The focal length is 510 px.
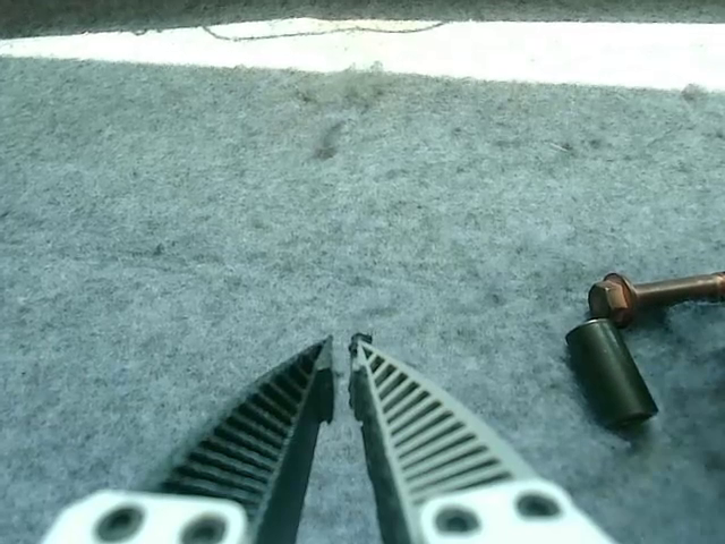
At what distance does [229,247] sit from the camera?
9.26 inches

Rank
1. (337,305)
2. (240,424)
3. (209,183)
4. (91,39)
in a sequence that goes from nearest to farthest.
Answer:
1. (240,424)
2. (337,305)
3. (209,183)
4. (91,39)

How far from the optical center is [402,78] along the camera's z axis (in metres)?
0.292

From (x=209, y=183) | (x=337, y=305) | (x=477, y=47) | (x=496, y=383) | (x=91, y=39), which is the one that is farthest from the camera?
(x=91, y=39)

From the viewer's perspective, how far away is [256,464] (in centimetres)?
8.7

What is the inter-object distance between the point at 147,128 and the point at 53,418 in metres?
0.163

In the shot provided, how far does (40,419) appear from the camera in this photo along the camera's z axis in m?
0.197

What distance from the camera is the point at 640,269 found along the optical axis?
8.35 inches

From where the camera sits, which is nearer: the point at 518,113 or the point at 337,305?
the point at 337,305

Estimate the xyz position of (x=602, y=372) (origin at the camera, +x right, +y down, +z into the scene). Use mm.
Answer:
(82, 35, 177)

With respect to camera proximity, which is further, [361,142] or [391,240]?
[361,142]

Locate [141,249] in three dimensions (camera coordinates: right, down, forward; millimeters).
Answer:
(-103, -10, 239)

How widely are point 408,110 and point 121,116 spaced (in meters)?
0.164

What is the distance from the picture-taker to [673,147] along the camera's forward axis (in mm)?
248

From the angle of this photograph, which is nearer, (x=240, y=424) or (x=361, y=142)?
(x=240, y=424)

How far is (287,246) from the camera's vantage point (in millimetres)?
233

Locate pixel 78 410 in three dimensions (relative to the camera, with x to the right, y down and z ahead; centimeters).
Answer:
(-10.9, 5.4, 19.8)

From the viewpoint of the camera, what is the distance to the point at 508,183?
0.243 metres

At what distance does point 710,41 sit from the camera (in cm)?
29.1

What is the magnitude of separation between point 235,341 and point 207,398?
0.025 metres

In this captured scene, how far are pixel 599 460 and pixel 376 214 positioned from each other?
0.437ft

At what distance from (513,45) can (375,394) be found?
0.262m

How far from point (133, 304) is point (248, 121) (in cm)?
12.0
